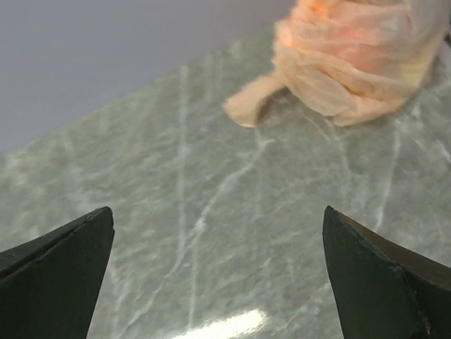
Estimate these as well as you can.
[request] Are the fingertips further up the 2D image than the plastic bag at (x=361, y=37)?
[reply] No.
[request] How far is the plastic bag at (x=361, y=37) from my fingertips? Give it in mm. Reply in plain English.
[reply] Close to 347 mm.
